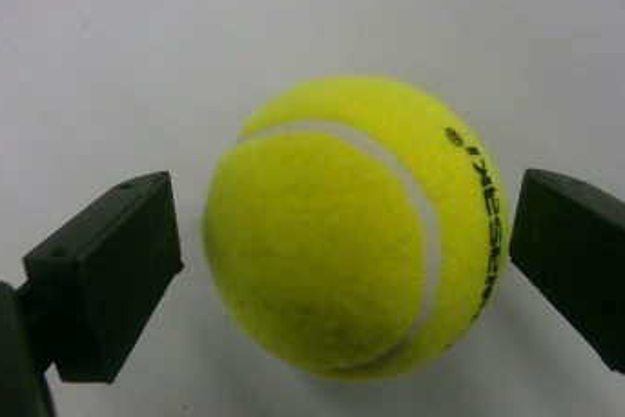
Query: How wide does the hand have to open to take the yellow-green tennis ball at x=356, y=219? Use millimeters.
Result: 57 millimeters.
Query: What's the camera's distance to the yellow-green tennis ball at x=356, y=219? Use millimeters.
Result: 67 millimeters.
